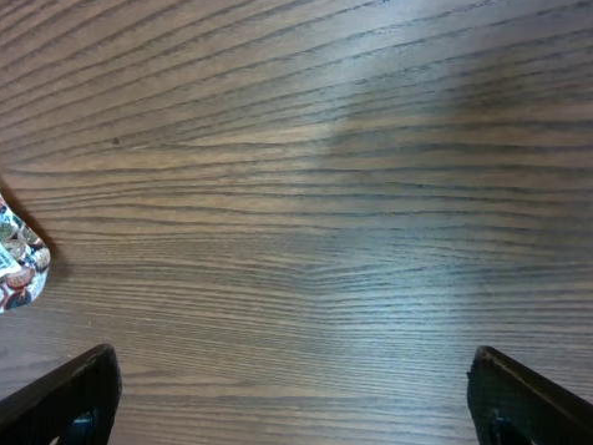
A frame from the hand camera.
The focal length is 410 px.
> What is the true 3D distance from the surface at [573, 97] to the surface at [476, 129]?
3.4 cm
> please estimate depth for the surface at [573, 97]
14.8 cm
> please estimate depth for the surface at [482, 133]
16.3 cm
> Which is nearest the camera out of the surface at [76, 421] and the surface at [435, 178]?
the surface at [76, 421]
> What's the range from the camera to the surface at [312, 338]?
23.7 cm
